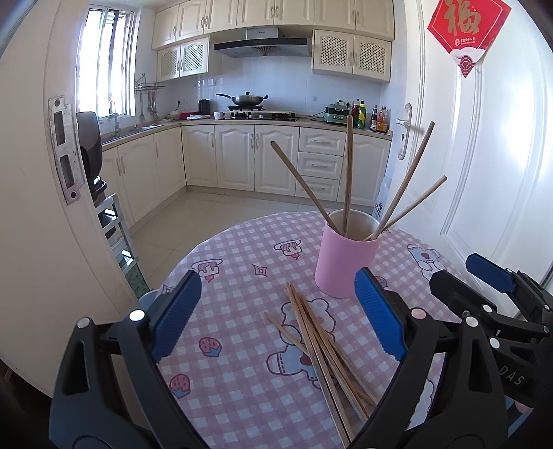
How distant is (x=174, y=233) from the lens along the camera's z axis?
155.4 cm

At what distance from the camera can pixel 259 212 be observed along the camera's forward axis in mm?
1882

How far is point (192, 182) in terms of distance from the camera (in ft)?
7.20

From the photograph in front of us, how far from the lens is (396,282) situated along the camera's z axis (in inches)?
12.23

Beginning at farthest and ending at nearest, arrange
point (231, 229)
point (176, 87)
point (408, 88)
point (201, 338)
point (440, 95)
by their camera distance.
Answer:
point (176, 87)
point (408, 88)
point (440, 95)
point (231, 229)
point (201, 338)

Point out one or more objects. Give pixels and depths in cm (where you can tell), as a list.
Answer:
- pink cup (346, 266): 25.8 cm
- white door (491, 166)
- table (228, 345): 21.6 cm

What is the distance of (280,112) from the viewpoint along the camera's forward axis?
72.08 inches

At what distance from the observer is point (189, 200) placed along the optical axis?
2.02 metres

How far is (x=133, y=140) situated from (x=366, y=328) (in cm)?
178.8

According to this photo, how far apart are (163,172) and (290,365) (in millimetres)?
1998

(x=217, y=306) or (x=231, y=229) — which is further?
(x=231, y=229)

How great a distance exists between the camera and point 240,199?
207.7 centimetres

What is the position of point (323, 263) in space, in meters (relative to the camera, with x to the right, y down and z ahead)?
(0.062, 0.070, 0.286)

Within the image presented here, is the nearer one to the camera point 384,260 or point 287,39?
point 384,260

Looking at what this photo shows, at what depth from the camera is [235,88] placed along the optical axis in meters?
2.10

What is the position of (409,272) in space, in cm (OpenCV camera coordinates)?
(24.0, 11.0, 32.8)

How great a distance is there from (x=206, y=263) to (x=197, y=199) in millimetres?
1869

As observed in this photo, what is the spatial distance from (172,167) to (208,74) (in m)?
1.15
